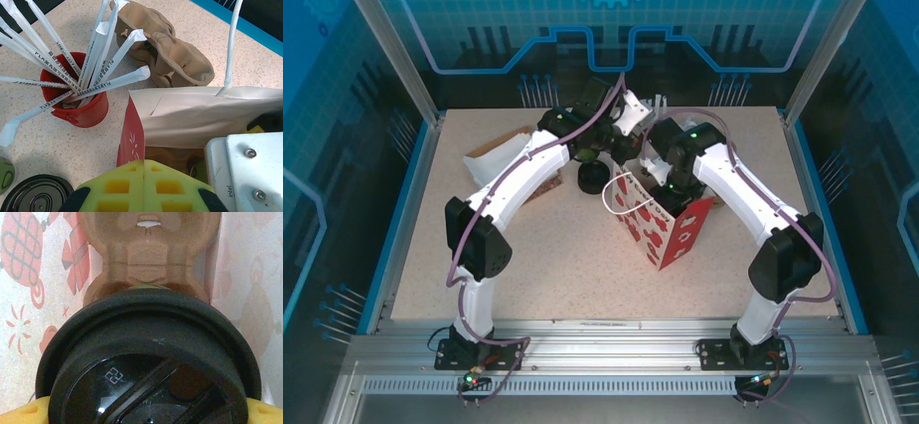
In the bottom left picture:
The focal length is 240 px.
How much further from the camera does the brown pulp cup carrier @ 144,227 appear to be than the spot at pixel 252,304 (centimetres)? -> 8.8
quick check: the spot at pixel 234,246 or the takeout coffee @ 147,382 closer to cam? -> takeout coffee @ 147,382
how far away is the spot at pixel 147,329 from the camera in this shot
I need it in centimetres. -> 7.3
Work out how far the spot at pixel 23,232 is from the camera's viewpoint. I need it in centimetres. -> 11.2
